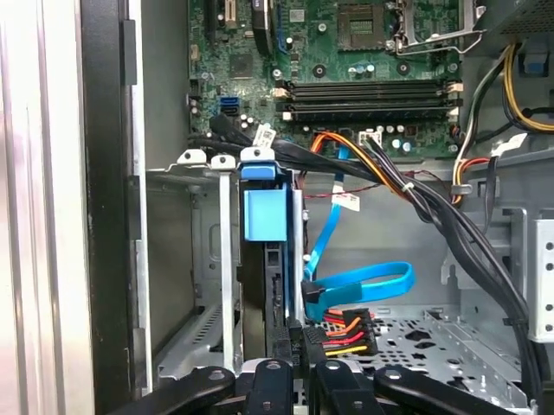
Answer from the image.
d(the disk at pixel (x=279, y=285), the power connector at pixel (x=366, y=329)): 5.3 cm
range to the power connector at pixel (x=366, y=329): 18.4 cm
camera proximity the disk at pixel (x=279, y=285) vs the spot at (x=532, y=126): the disk at pixel (x=279, y=285)
